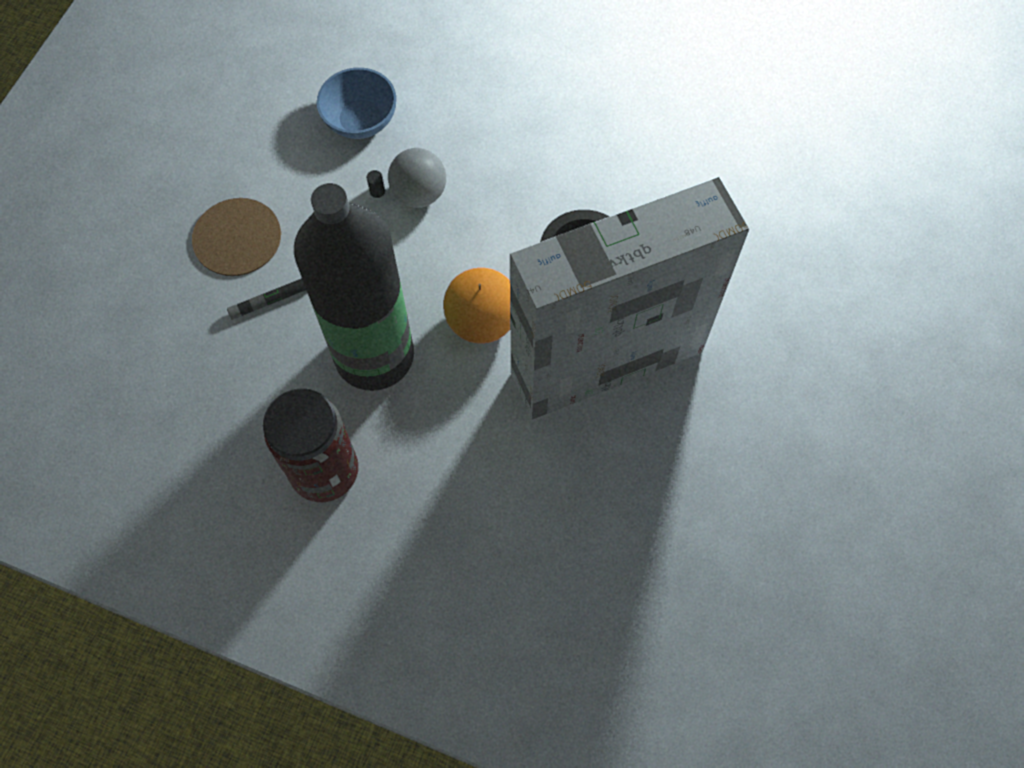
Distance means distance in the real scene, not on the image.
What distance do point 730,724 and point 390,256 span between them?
1.784ft

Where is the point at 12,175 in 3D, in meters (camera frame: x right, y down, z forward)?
(-0.585, -0.244, 1.277)

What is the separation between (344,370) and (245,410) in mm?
119

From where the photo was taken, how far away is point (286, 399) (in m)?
1.011

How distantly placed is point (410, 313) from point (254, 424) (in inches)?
8.16

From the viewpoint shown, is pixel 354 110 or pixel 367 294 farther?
pixel 354 110

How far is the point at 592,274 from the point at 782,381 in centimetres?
34.3

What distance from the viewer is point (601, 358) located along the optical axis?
1078 millimetres

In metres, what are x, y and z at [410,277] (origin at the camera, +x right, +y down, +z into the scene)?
(-0.114, -0.120, 1.224)

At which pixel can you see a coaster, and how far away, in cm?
[236, 236], 124.0 cm

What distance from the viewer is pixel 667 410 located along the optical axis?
1.161m

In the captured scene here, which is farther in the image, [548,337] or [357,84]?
[357,84]

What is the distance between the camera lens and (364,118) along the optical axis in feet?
4.272

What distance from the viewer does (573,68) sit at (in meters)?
1.335

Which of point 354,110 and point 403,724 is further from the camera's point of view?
point 354,110

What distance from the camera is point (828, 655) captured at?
3.482 feet

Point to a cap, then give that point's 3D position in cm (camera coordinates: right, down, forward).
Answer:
(375, 183), at (-15.5, -22.7, 123.6)

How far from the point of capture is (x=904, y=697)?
1.046 meters

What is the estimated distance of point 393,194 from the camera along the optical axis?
123.0 centimetres
